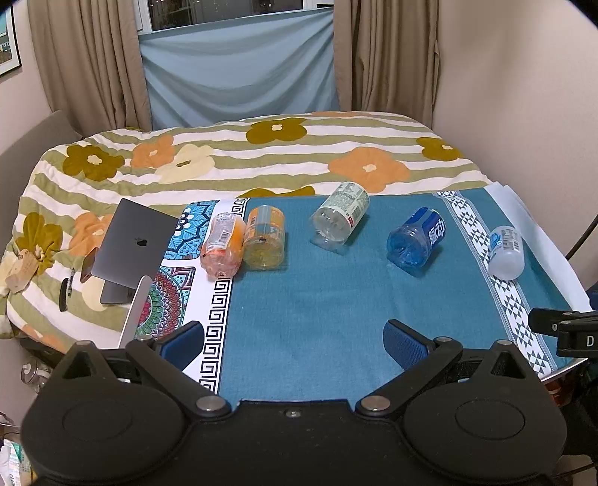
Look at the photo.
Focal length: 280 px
Along the camera's viewing axis, the surface at <153, 146> is 114 centimeters out.
Between the surface at <303, 118> and the surface at <515, 163>, the nearer to the camera turns out to be the surface at <515, 163>.
The surface at <419, 316> has a depth from the camera of 34 centimeters.
The z-distance from the camera to the surface at <113, 96> is 110 centimeters.
